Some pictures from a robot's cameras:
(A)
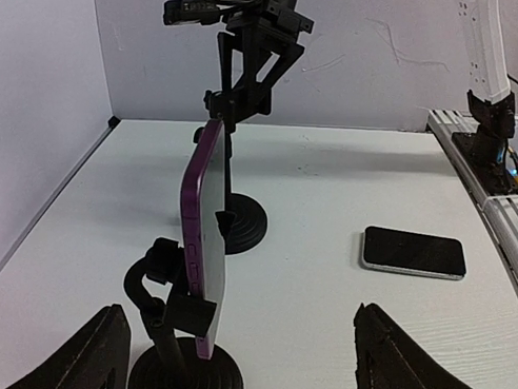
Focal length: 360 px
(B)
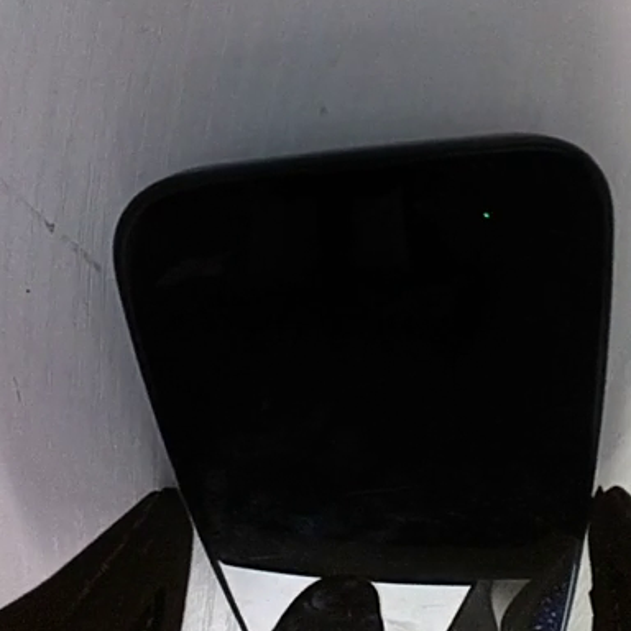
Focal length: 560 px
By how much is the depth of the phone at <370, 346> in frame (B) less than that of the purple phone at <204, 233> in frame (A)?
75 mm.
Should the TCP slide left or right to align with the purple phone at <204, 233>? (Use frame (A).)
Left.
